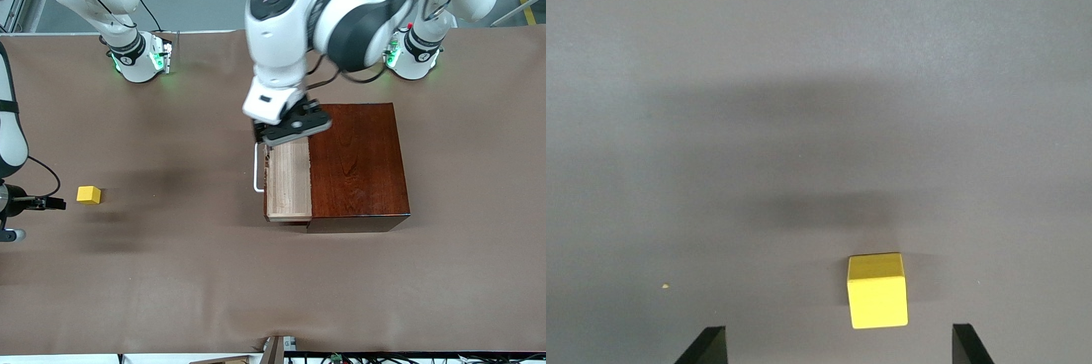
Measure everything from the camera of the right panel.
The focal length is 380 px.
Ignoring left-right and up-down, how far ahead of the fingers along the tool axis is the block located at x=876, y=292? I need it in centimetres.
16.2 cm more.
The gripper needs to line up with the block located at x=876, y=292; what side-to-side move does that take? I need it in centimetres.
About 2.3 cm right.
